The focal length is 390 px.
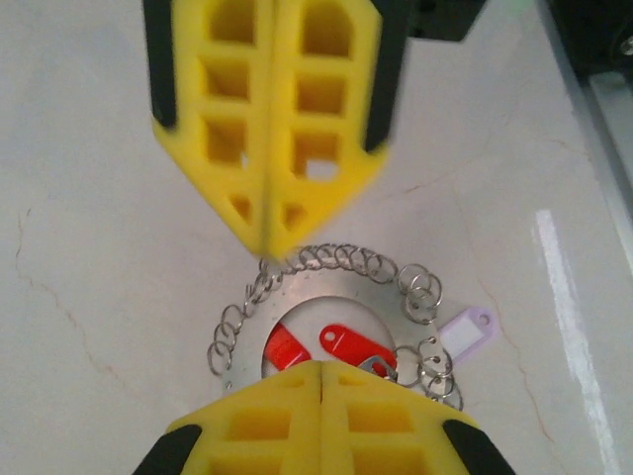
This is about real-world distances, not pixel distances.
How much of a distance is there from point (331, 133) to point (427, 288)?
19.4 cm

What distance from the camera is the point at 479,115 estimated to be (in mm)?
295

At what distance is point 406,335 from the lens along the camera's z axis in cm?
24.3

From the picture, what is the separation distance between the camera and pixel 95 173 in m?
0.367

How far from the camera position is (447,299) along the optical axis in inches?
9.71

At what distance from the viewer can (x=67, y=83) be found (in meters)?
0.437

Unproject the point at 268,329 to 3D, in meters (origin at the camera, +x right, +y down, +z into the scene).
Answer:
(-0.033, 0.063, 0.266)

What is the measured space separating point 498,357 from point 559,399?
1.40 inches

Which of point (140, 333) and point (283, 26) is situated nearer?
point (283, 26)

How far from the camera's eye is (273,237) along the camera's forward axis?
0.087 m

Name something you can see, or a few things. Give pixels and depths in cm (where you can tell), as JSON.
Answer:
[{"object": "worktop", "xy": [89, 257], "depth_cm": 32.8}, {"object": "keyring", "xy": [341, 260]}]

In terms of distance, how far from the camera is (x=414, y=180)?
286 millimetres

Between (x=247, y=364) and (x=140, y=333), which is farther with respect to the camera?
(x=140, y=333)

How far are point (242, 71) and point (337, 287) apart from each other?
202 mm

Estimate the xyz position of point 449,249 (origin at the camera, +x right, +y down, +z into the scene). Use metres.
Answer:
(0.088, 0.009, 0.259)

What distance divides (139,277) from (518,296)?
0.274m

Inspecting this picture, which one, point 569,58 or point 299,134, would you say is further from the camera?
point 569,58

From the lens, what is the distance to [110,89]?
0.415 m
